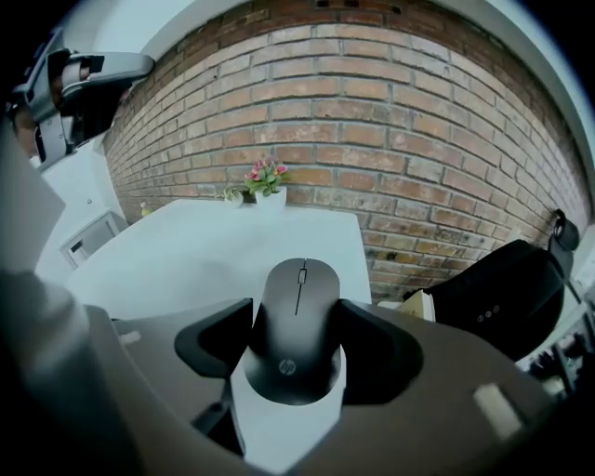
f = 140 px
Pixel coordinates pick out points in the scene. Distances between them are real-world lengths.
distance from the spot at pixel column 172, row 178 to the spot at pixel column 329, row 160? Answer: My estimate is 71.8 centimetres.
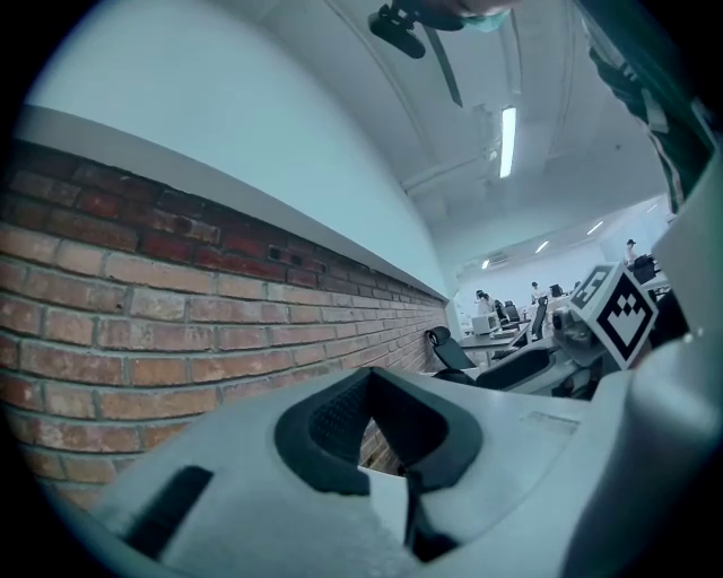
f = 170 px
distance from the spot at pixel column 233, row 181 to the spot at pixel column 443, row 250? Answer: My estimate is 340.2 centimetres.
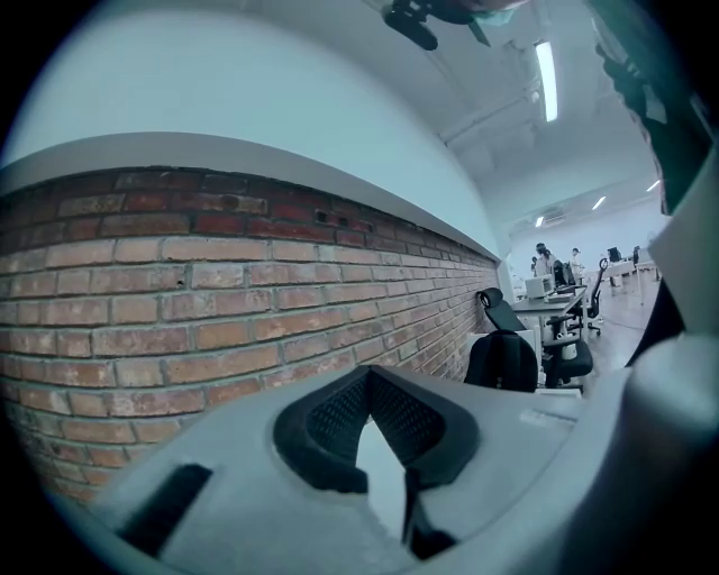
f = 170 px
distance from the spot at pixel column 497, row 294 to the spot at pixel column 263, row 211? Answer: My estimate is 164.7 centimetres.
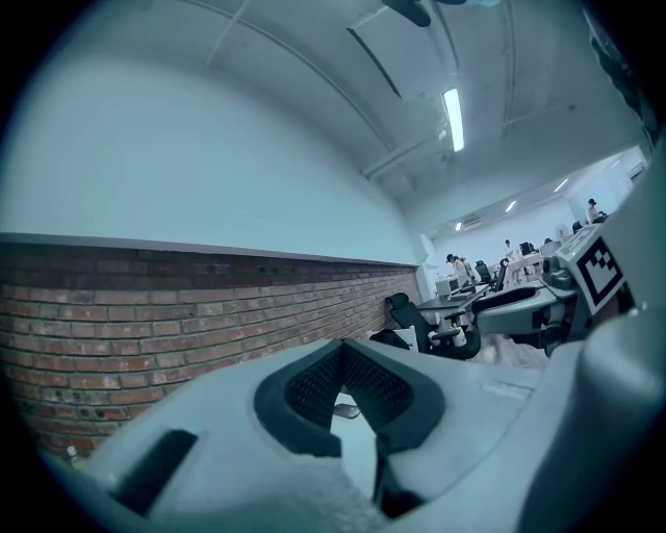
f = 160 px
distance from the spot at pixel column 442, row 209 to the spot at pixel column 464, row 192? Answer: My estimate is 60.5 centimetres.
